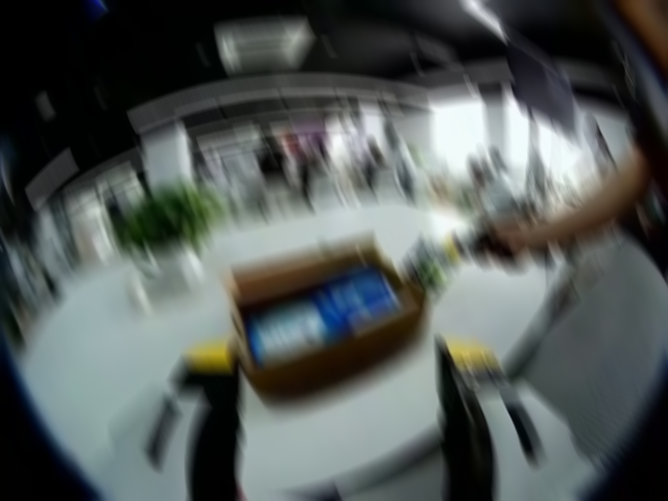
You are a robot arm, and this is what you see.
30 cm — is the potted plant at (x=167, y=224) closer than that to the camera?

no

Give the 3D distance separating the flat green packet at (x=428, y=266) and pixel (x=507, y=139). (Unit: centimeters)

497.1 cm

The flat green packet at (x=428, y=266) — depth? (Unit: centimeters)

44.7 cm

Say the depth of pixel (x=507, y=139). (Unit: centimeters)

326.7 cm

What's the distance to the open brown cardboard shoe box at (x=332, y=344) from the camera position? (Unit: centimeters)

26.3 cm

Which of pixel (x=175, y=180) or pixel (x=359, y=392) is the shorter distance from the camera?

pixel (x=359, y=392)

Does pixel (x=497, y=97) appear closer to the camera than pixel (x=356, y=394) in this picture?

no

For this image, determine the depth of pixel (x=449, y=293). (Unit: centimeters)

44.2 cm

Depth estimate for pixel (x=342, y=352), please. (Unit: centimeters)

27.8 cm

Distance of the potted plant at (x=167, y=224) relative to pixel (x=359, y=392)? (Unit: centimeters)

58.9 cm

